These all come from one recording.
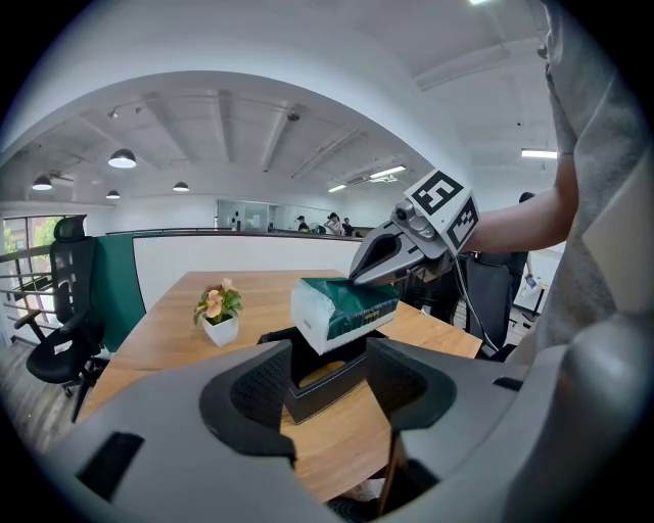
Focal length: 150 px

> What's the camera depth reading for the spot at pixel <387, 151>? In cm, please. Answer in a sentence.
The spot at pixel <387, 151> sits about 341.6 centimeters away.
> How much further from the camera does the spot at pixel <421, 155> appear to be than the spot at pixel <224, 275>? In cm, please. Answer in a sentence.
The gap is 79.7 centimeters.
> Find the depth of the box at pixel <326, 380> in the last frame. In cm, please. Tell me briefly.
Estimated at 17.7 centimeters.
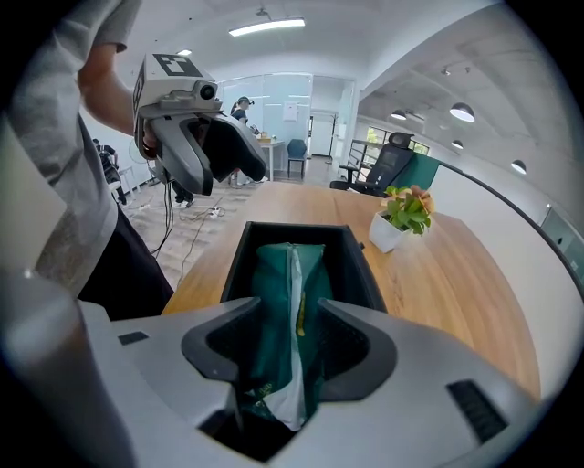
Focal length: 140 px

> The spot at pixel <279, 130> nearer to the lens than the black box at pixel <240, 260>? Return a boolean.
False
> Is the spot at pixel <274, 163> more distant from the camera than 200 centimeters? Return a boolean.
True
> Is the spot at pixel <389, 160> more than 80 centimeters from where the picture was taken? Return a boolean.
True
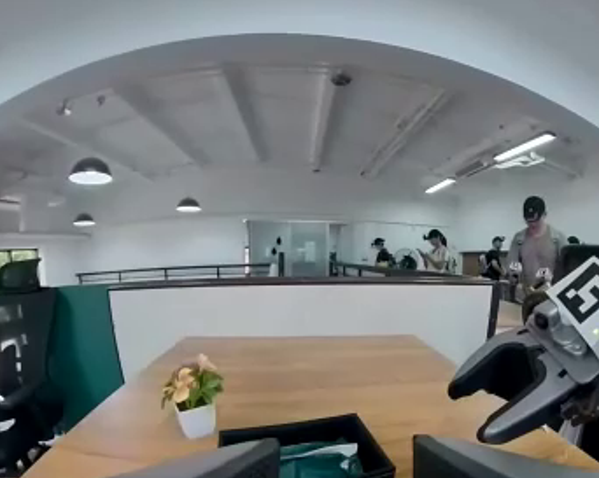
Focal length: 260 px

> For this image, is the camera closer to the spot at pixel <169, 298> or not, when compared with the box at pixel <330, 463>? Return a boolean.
False
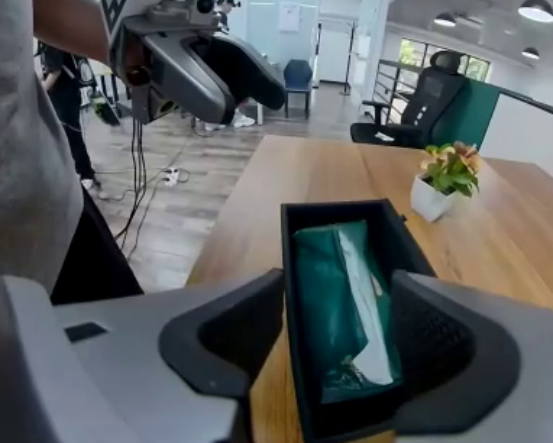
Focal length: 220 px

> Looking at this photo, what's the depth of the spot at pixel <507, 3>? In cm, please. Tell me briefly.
Maybe 130.2 centimeters.
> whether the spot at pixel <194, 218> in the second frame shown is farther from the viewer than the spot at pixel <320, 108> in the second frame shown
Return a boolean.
False
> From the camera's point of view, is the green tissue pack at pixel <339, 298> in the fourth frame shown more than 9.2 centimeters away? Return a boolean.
True
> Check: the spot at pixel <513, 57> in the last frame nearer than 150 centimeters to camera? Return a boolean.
False
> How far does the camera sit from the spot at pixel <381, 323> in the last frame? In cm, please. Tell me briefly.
Estimated at 14.7 centimeters.
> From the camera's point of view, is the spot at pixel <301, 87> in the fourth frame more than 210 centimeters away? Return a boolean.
True
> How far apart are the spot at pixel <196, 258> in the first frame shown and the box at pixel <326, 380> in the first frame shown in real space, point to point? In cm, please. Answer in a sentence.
The distance is about 99.3 centimeters.
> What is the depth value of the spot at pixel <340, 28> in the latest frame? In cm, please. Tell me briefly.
Roughly 336.9 centimeters.
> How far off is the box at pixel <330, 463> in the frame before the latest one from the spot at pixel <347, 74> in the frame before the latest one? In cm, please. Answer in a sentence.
It comes to 305.6 centimeters.
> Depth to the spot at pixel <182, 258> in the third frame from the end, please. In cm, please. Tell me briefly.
About 111.7 centimeters from the camera.
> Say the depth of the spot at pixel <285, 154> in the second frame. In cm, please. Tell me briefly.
Around 314.3 centimeters.
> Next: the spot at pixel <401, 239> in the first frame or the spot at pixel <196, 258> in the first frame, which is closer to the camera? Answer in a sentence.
The spot at pixel <401, 239> in the first frame sits closer.
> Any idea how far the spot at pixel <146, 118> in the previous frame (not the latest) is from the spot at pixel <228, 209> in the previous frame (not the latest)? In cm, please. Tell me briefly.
258.6 centimeters
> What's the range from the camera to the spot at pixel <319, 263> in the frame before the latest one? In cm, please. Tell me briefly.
Approximately 612.7 centimeters.
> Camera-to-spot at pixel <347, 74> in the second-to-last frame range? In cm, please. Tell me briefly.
About 256.0 centimeters from the camera.
